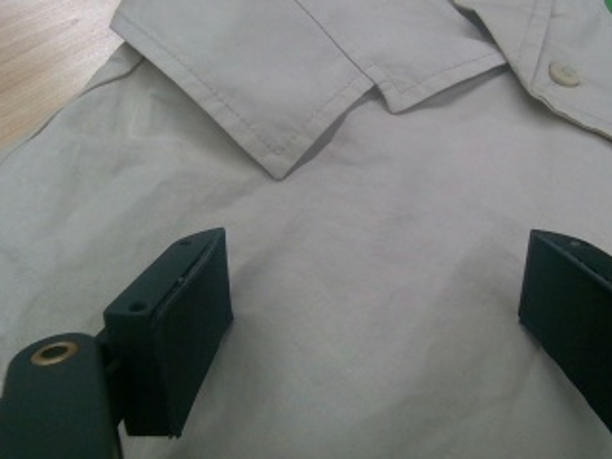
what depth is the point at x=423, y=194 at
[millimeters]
approx. 114 millimeters
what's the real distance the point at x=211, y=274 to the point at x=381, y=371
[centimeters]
approx. 4.3 centimeters
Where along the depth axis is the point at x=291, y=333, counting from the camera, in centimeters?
approx. 9.9 centimeters
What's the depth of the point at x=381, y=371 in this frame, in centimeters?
approx. 9.2 centimeters
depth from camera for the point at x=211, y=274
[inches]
approx. 3.2 inches
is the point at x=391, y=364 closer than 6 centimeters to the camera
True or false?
false
